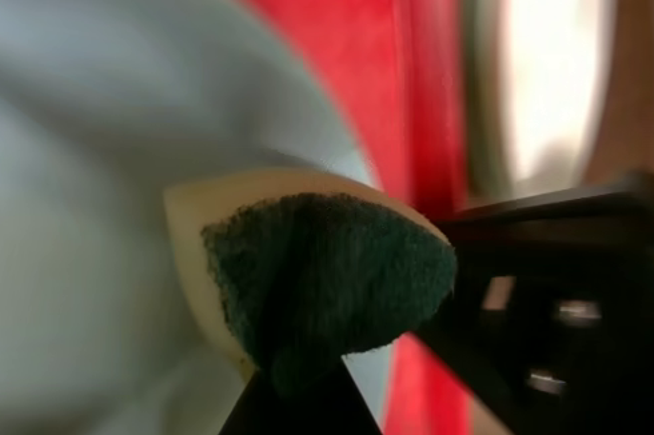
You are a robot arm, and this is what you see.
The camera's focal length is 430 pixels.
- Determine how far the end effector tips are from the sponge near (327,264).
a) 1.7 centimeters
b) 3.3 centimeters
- b
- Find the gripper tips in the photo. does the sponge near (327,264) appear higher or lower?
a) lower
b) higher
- b
